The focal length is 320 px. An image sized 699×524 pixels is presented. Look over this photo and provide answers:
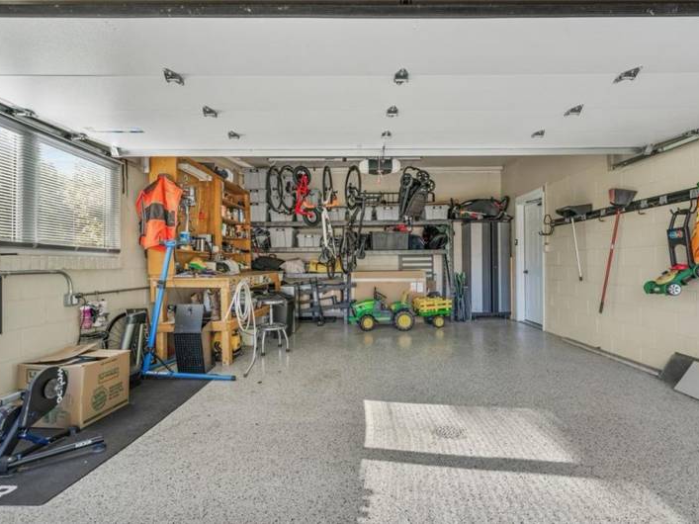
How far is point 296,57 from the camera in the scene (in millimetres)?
1763

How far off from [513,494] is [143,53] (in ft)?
9.69

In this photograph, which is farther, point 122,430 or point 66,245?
point 66,245

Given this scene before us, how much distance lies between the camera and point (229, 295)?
3745mm

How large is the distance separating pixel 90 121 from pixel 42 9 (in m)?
1.50

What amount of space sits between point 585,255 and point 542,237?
1.13 m

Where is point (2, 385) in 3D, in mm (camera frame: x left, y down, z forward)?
(2463, 877, 2378)

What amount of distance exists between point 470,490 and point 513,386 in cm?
158

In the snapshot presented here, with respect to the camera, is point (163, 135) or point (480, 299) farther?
point (480, 299)

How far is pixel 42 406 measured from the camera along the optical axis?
1.96 meters

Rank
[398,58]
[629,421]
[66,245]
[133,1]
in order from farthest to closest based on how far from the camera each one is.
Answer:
1. [66,245]
2. [629,421]
3. [398,58]
4. [133,1]

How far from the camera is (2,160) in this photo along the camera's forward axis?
245 cm

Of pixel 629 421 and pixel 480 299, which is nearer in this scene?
pixel 629 421

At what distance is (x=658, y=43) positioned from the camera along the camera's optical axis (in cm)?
154

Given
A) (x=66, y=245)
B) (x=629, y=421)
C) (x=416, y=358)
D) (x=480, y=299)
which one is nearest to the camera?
(x=629, y=421)

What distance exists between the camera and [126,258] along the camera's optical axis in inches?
141

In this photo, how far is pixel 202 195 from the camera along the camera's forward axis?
16.0ft

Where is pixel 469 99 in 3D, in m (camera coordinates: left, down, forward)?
(-0.86, -1.16, 2.22)

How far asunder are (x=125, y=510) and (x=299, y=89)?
2.49m

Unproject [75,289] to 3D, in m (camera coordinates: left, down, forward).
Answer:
(2.45, 0.25, 2.97)

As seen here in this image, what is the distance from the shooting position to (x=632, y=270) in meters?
3.31

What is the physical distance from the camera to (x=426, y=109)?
94.1 inches

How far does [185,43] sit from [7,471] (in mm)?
2469
